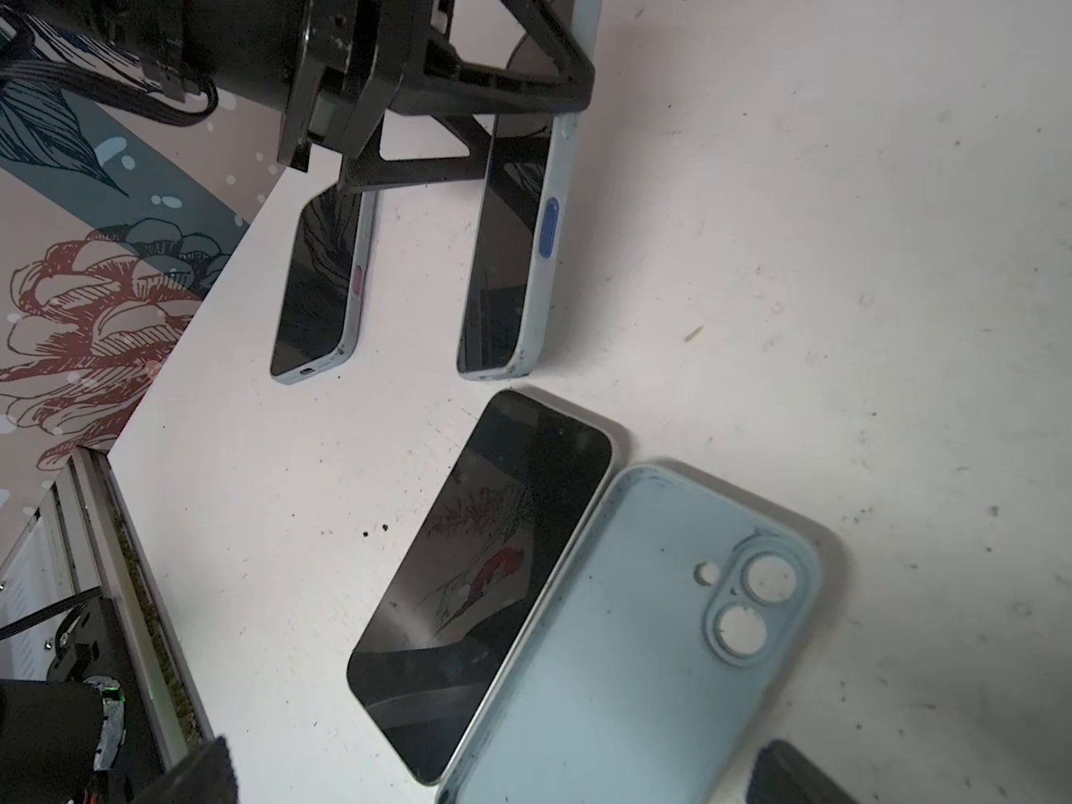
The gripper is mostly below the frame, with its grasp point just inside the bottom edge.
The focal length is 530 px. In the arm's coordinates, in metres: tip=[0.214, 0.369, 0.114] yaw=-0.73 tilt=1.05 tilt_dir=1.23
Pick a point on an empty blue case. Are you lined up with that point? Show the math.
Empty blue case: at (607, 703)
Spot straight below the gripper: (657, 757)
Gap right in the image ≈ -0.014 m
Gap up in the image ≈ 0.016 m
Image right, in the arm's axes = (cos(yaw), sin(yaw)) = (cos(-0.73), sin(-0.73)) = (0.745, -0.667)
Image up, in the arm's axes = (-sin(yaw), cos(yaw)) = (0.667, 0.745)
Move = gap right × image right + gap up × image up = -0.014 × (0.745, -0.667) + 0.016 × (0.667, 0.745) = (0.000, 0.021) m
Goal = tip + move = (0.214, 0.369) + (0.000, 0.021) = (0.214, 0.390) m
Distance to move = √(0.000² + 0.021²) = 0.021 m
Lined up (within 0.02 m)? 0.021 ≥ 0.02, so no
